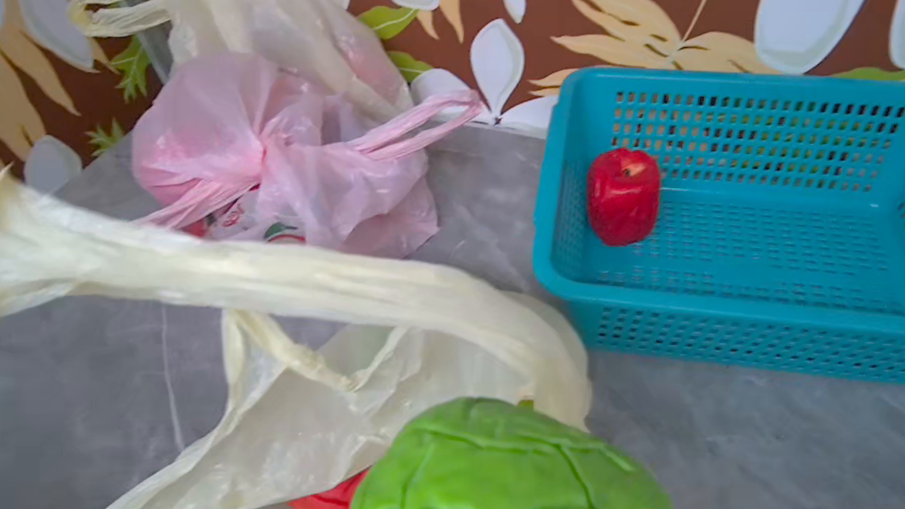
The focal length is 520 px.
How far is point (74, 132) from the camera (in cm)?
64.3
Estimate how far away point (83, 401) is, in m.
0.41
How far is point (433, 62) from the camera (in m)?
0.62
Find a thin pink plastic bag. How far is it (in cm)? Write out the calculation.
Pixel: (254, 146)
Endpoints: (135, 128), (423, 177)
Span in pixels = √((423 - 135)² + (177 - 128)²) = 292 px
Physical span ≈ 24.0 cm
Distance = focal length × physical span / span in pixels = 520 × 24.0 / 292 = 42.7 cm
